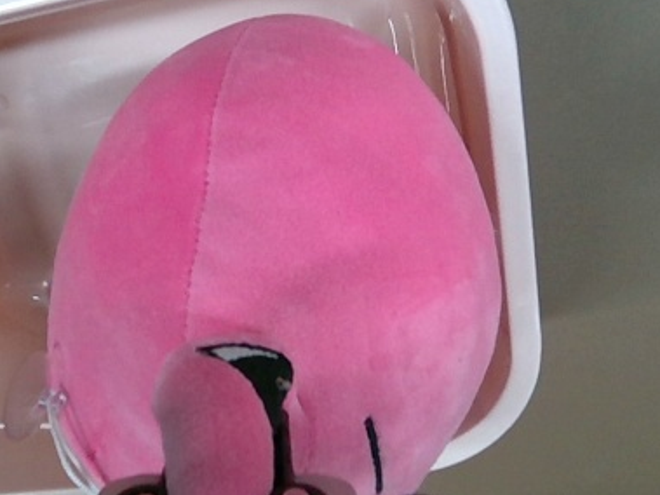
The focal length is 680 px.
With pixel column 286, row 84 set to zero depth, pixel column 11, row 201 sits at 0.202 m.
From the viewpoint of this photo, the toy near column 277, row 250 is 0.173 m away.
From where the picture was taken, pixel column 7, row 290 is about 0.418 m away.
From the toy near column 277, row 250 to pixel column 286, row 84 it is 0.055 m.
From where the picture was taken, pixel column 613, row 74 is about 0.374 m away.
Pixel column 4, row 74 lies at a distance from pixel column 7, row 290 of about 0.138 m.
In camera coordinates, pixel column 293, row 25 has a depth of 0.215 m.
